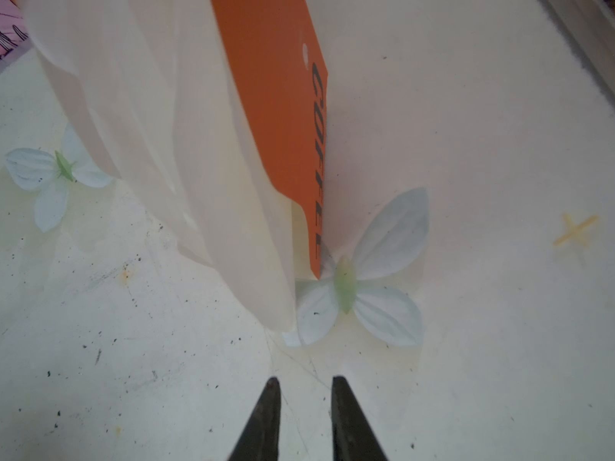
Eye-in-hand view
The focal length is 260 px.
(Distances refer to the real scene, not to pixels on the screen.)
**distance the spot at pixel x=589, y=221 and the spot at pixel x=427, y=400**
0.124 m or so.

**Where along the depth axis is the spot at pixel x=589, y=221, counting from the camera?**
It's about 0.138 m away.

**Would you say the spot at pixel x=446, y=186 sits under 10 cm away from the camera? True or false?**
False.

